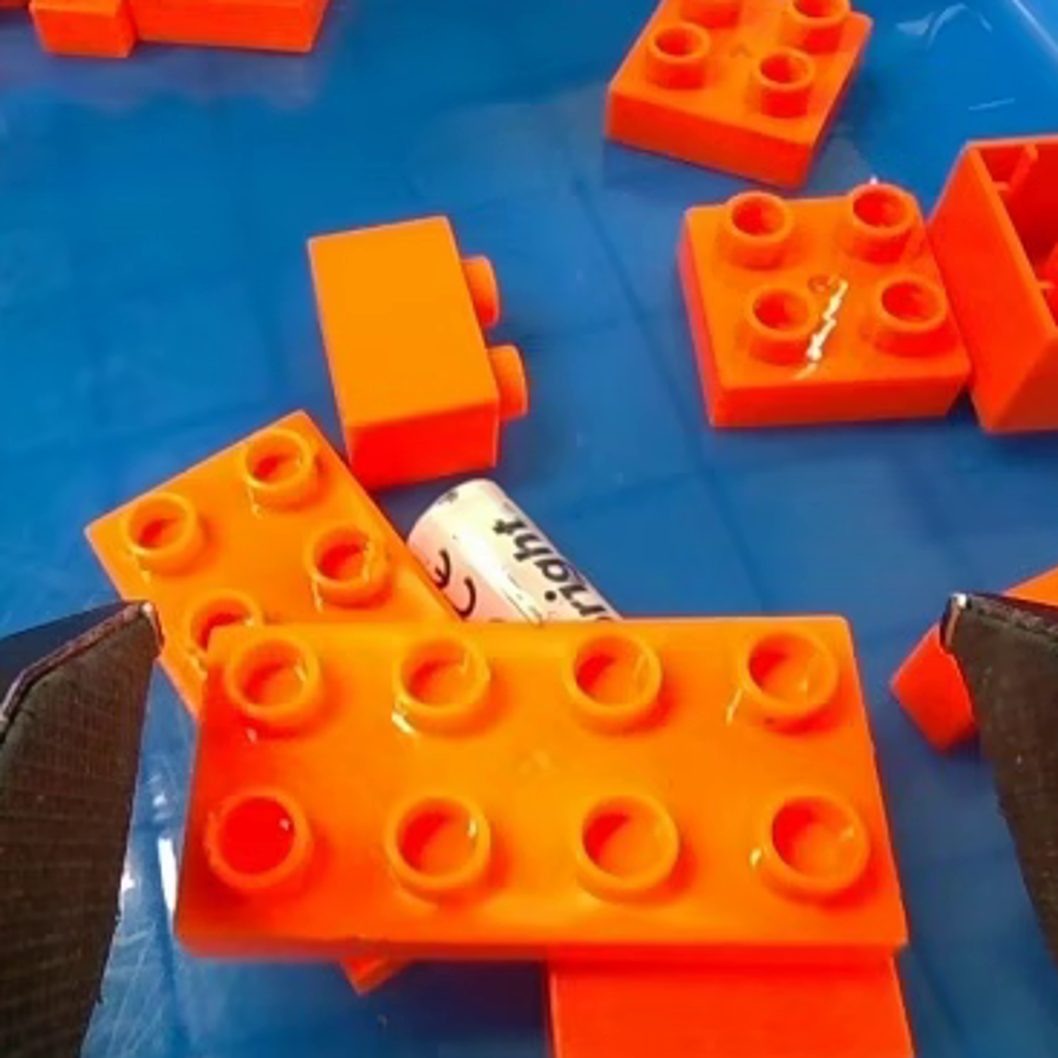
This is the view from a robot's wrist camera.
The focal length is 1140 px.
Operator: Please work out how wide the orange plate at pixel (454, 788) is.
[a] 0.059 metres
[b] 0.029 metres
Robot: [b] 0.029 metres
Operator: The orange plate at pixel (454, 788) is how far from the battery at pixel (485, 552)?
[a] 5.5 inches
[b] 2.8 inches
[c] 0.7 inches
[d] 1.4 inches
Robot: [d] 1.4 inches
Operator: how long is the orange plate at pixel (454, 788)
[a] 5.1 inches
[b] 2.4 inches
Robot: [b] 2.4 inches
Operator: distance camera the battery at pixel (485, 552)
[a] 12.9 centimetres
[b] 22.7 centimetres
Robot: [a] 12.9 centimetres
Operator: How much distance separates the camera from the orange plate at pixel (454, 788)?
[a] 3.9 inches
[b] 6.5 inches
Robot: [a] 3.9 inches
